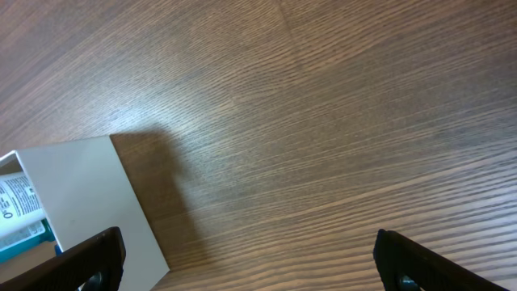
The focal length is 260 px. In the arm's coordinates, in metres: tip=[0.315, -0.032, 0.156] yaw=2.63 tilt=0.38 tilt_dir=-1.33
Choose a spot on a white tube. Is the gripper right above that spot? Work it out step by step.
White tube: at (22, 212)
Going straight down, the gripper lands at: (302, 155)
Error right in the picture ≈ -0.247 m
Error up in the picture ≈ -0.053 m
Picture right, in the arm's axes = (cos(yaw), sin(yaw)) = (cos(2.63), sin(2.63)) = (-0.872, 0.490)
Picture up, in the arm's axes = (-sin(yaw), cos(yaw)) = (-0.490, -0.872)
Move = error right × picture right + error up × picture up = -0.247 × (-0.872, 0.490) + (-0.053) × (-0.490, -0.872) = (0.241, -0.075) m
New position = tip + move = (0.315, -0.032) + (0.241, -0.075) = (0.556, -0.107) m
Length of the move = √(0.241² + (-0.075)²) = 0.252 m
Lined up (within 0.02 m)? 0.252 ≥ 0.02, so no
